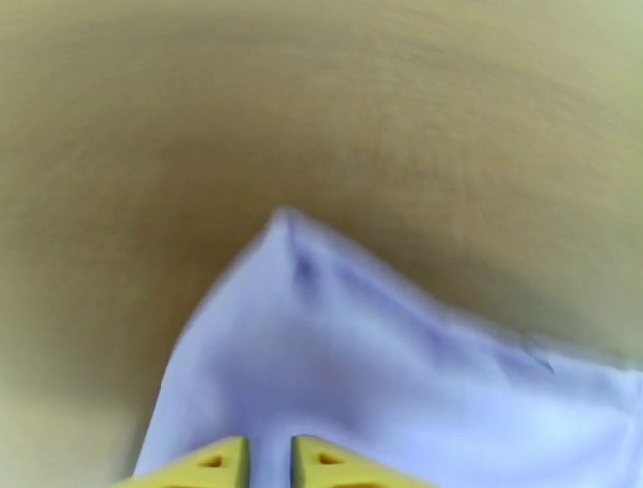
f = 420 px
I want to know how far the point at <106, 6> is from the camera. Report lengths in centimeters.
8.9cm
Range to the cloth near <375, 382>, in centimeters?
10.7cm
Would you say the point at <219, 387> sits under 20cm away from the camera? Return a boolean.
True
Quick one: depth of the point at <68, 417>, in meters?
0.095m
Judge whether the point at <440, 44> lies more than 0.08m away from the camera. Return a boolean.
True
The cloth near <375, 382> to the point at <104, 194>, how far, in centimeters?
8.5cm
